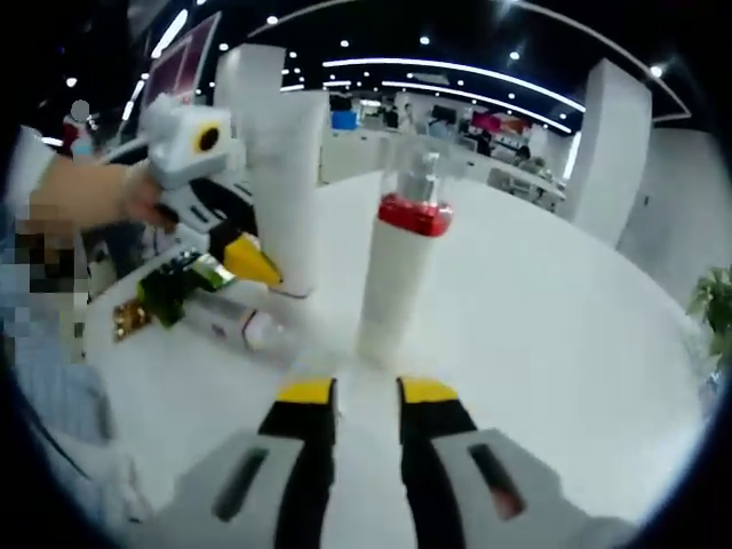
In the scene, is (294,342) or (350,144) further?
(350,144)

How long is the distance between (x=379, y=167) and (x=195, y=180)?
2619mm

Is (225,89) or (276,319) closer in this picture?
(276,319)

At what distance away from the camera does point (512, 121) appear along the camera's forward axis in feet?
11.73

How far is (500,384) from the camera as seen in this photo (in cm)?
17.7

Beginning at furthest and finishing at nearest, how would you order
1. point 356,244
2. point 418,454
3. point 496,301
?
point 356,244, point 496,301, point 418,454

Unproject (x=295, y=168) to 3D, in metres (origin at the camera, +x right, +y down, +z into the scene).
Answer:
(-0.043, -0.063, 0.132)

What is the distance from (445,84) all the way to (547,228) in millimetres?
5168

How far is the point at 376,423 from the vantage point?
148mm

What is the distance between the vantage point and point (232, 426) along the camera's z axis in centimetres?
12.7

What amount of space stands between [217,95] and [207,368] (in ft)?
15.01

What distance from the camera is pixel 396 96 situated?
4.29 meters

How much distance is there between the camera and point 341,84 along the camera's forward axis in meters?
4.30

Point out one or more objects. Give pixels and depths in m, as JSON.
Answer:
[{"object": "white pump bottle", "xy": [398, 281], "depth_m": 0.140}]

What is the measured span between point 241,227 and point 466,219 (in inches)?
17.48

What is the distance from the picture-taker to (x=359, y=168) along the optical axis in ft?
8.65

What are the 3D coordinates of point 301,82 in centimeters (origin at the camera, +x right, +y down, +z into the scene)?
(-145.2, -423.2, 396.1)

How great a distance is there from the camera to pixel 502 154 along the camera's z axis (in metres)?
3.11
